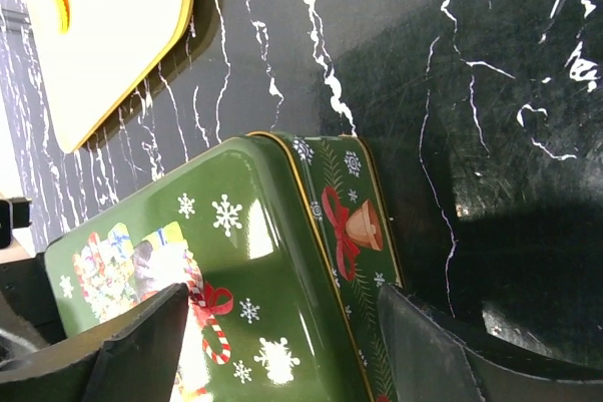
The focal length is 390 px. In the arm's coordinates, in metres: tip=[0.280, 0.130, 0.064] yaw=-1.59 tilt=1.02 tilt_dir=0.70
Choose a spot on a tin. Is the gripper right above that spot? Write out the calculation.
Tin: at (363, 233)
Going straight down, the gripper lands at: (281, 293)
Gap right in the picture: about 0.018 m
Gap up in the picture: about 0.022 m
Picture right, in the arm's axes = (cos(yaw), sin(yaw)) = (cos(-1.59), sin(-1.59)) = (-0.019, -1.000)
Picture up, in the arm's axes = (-sin(yaw), cos(yaw)) = (1.000, -0.019)
Move = gap right * picture right + gap up * picture up = 0.018 * (-0.019, -1.000) + 0.022 * (1.000, -0.019) = (0.022, -0.018) m
New position = tip + move = (0.280, 0.130) + (0.022, -0.018) = (0.302, 0.112) m
Length of the move = sqrt(0.022^2 + (-0.018)^2) = 0.028 m
Lined up (within 0.02 m)? 0.028 >= 0.02, so no
